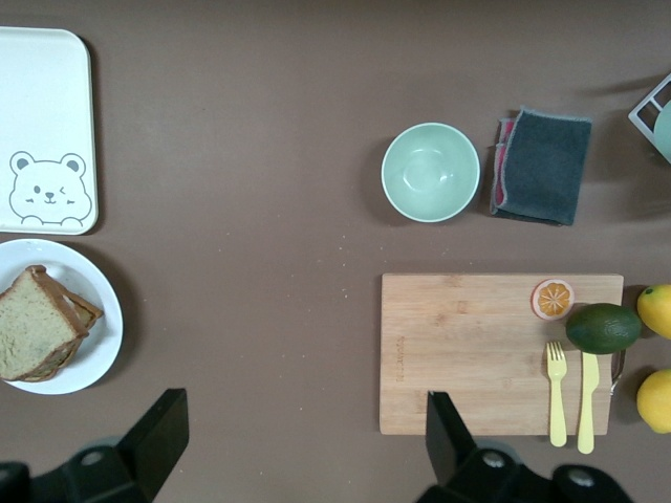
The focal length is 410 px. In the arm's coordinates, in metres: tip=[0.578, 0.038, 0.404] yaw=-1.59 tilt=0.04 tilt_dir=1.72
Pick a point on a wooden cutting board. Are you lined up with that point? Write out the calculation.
Wooden cutting board: at (464, 335)
Where the gripper would land: (337, 260)
Offset right in the picture ≈ 0.177 m
Offset up in the picture ≈ -0.107 m
Picture right, in the arm's axes = (cos(yaw), sin(yaw)) = (cos(-1.59), sin(-1.59)) = (-0.019, -1.000)
Picture up, in the arm's axes = (-sin(yaw), cos(yaw)) = (1.000, -0.019)
Move = offset right * picture right + offset up * picture up = 0.177 * (-0.019, -1.000) + (-0.107) * (1.000, -0.019) = (-0.110, -0.175) m
Target = tip + move = (0.578, 0.038) + (-0.110, -0.175) = (0.468, -0.137) m
Length of the move = sqrt((-0.110)^2 + (-0.175)^2) = 0.207 m
Lined up (within 0.02 m)? 0.207 >= 0.02, so no
